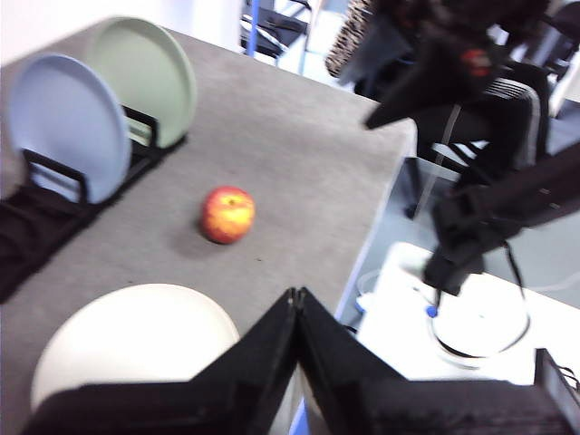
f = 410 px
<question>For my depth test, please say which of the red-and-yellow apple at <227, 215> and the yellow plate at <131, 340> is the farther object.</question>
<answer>The red-and-yellow apple.</answer>
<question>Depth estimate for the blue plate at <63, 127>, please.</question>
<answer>Approx. 0.567 m.</answer>
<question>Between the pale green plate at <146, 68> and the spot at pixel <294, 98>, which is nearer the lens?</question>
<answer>The pale green plate at <146, 68>.</answer>
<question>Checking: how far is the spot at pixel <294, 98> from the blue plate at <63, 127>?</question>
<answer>Approx. 0.460 m.</answer>
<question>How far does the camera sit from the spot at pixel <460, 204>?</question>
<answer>Approx. 0.474 m.</answer>
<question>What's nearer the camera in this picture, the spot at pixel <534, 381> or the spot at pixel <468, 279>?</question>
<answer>The spot at pixel <534, 381>.</answer>
